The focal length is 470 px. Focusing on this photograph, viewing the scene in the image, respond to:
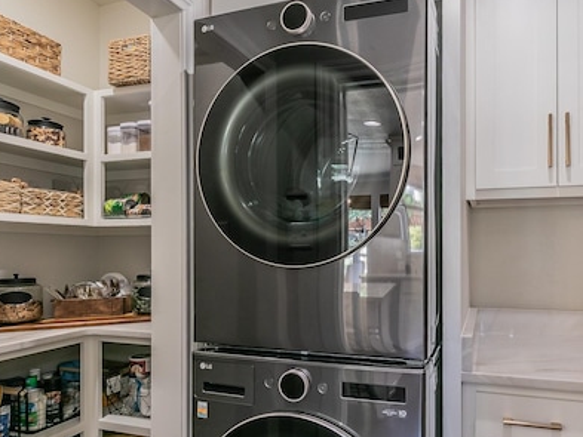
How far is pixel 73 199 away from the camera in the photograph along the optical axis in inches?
93.4

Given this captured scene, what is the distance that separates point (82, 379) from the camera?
7.35ft

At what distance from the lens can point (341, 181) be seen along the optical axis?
118cm

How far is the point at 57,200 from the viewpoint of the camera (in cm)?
229

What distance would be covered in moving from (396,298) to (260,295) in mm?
380

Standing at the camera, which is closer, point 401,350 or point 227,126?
point 401,350

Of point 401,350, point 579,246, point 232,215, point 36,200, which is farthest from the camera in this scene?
point 36,200

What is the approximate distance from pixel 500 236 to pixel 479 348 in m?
0.56

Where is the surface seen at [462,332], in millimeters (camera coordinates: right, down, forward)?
(500, 334, 1291)

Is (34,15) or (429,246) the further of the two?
(34,15)

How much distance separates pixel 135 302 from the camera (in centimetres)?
240

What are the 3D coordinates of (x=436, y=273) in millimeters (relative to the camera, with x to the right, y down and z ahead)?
(411, 154, 1260)

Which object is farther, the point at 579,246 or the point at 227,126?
the point at 579,246

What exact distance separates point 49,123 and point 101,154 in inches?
9.5

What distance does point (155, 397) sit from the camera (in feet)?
4.83

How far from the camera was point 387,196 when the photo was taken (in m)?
1.12

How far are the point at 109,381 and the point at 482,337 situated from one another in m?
1.71

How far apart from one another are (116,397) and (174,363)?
3.51 ft

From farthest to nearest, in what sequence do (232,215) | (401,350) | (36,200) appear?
1. (36,200)
2. (232,215)
3. (401,350)

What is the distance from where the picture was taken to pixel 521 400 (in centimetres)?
122

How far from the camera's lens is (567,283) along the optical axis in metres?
1.75

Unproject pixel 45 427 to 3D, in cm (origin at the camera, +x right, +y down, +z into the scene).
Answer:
(-103, 89, 210)

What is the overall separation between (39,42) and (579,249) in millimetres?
2501
